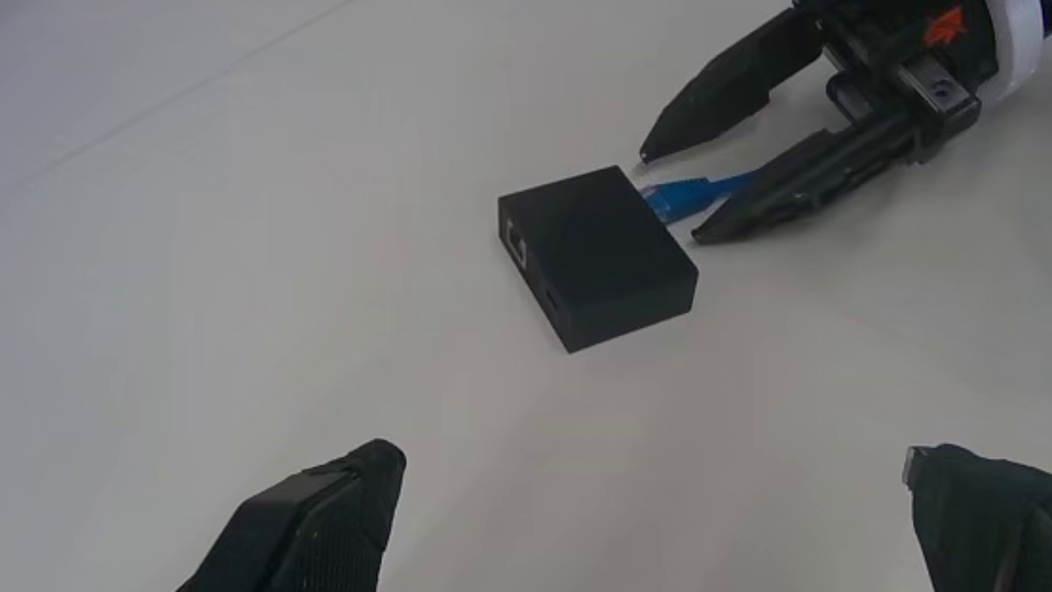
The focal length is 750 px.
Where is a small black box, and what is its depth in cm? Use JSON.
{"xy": [597, 257], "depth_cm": 23.3}
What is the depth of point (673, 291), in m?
0.232
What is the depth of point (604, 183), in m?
0.252
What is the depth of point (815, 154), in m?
0.239
